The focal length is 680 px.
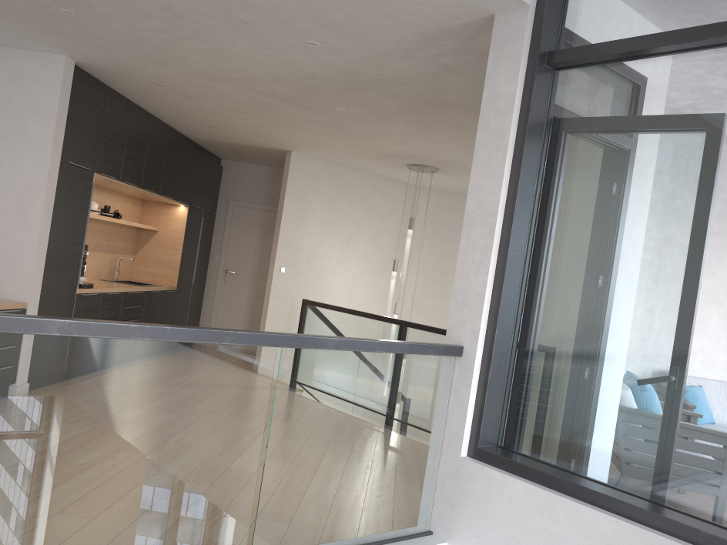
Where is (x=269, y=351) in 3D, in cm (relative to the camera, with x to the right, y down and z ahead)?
(-35, 29, 252)

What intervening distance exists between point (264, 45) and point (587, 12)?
2.07 meters

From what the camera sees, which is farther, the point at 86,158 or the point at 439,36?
the point at 86,158

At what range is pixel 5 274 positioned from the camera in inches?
210

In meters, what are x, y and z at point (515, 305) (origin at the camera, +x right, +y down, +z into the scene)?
(0.71, 0.15, 3.20)

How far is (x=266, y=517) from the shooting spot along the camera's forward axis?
8.47 feet

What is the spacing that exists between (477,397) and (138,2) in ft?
9.46

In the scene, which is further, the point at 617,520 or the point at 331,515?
the point at 331,515

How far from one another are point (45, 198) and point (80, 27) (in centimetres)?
145

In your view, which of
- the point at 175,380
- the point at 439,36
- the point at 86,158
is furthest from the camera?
the point at 86,158

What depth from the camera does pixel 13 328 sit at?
6.30 feet

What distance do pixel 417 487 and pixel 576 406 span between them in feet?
2.65

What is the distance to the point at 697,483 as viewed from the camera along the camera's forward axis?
2.52 metres

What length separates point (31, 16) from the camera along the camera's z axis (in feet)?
14.7

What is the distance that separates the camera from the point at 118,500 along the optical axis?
7.19 feet

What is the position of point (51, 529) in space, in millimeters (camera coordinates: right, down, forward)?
(-944, 777, 2060)

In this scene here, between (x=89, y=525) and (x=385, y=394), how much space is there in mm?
1265

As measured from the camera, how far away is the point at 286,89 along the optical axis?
5346 millimetres

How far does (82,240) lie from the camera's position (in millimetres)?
6026

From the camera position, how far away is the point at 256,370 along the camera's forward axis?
2.49 metres

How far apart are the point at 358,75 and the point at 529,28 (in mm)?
1732

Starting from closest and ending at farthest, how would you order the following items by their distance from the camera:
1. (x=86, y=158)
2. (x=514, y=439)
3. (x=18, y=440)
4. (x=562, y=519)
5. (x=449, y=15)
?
1. (x=18, y=440)
2. (x=562, y=519)
3. (x=514, y=439)
4. (x=449, y=15)
5. (x=86, y=158)

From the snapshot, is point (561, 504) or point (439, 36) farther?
point (439, 36)
